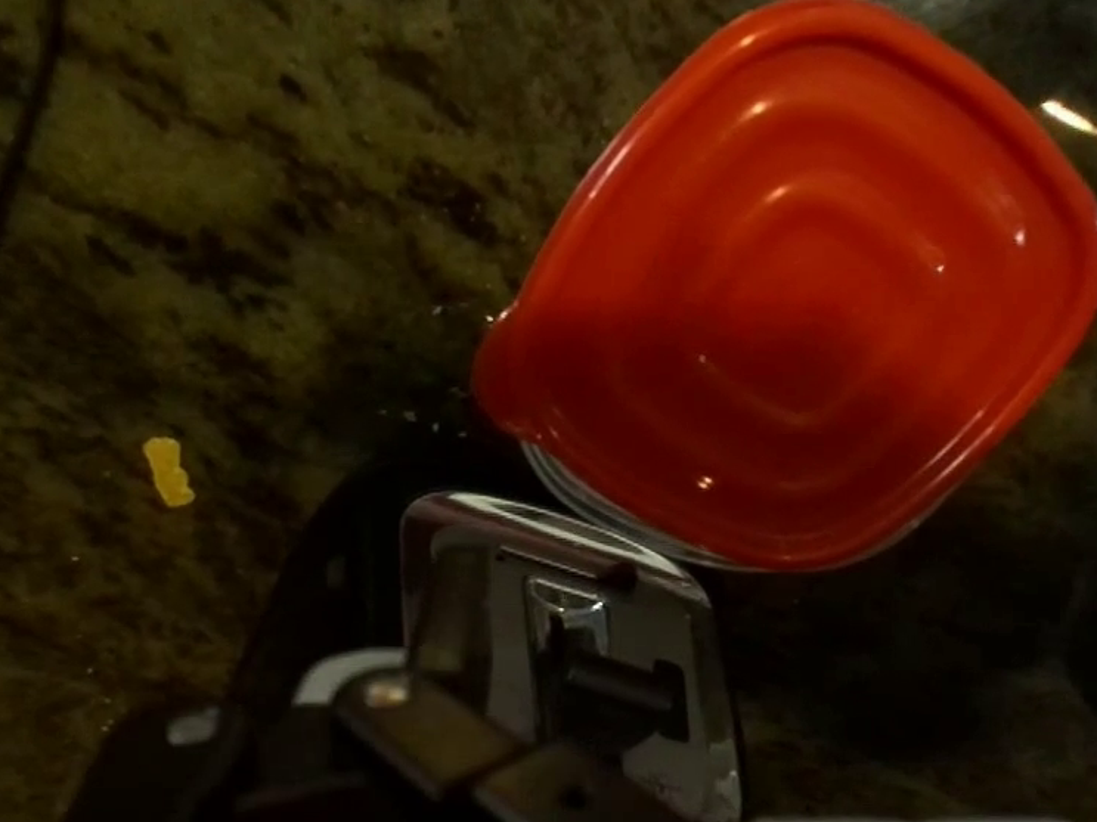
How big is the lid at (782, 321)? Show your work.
Actual size ≈ 16.4 cm
Opposite edges: (619, 520), (985, 74)
Apparent size = √((985 − 619)² + (520 − 74)²) = 577 px
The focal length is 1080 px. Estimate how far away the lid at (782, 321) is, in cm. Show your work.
Depth = focal length × actual size / apparent size = 1080 × 16.4 / 577 = 30.7 cm
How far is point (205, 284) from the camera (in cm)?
39.0
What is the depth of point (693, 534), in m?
0.355
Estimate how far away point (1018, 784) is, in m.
0.590
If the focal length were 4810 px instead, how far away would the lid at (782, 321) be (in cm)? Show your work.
Depth = focal length × actual size / apparent size = 4810 × 16.4 / 577 = 136.7 cm
